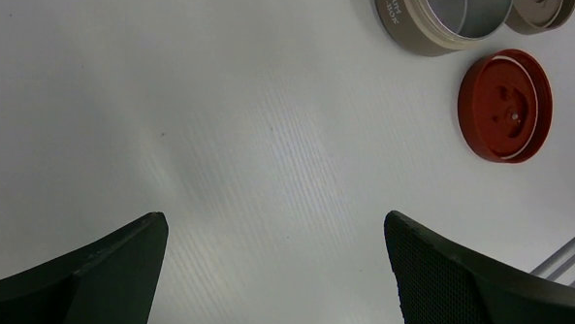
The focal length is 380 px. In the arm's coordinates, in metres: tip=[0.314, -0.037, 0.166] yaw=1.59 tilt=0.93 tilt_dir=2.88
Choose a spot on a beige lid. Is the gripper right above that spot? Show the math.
Beige lid: at (543, 3)
Where the gripper would land: (206, 201)
Gap right in the picture ≈ 0.367 m
Gap up in the picture ≈ 0.208 m
Picture right, in the arm's axes = (cos(yaw), sin(yaw)) = (cos(1.59), sin(1.59)) = (-0.019, 1.000)
Picture up, in the arm's axes = (-sin(yaw), cos(yaw)) = (-1.000, -0.019)
Move = gap right × picture right + gap up × picture up = 0.367 × (-0.019, 1.000) + 0.208 × (-1.000, -0.019) = (-0.215, 0.363) m
Goal = tip + move = (0.314, -0.037) + (-0.215, 0.363) = (0.099, 0.326) m
Length of the move = √((-0.215)² + 0.363²) = 0.422 m
Lined up (within 0.02 m)? 0.422 ≥ 0.02, so no
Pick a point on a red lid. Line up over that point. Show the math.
Red lid: at (504, 95)
Where the gripper would land: (206, 201)
Gap right in the picture ≈ 0.314 m
Gap up in the picture ≈ 0.104 m
Picture right, in the arm's axes = (cos(yaw), sin(yaw)) = (cos(1.59), sin(1.59)) = (-0.019, 1.000)
Picture up, in the arm's axes = (-sin(yaw), cos(yaw)) = (-1.000, -0.019)
Move = gap right × picture right + gap up × picture up = 0.314 × (-0.019, 1.000) + 0.104 × (-1.000, -0.019) = (-0.110, 0.312) m
Goal = tip + move = (0.314, -0.037) + (-0.110, 0.312) = (0.204, 0.275) m
Length of the move = √((-0.110)² + 0.312²) = 0.331 m
Lined up already (within 0.02 m)? 0.331 ≥ 0.02, so no
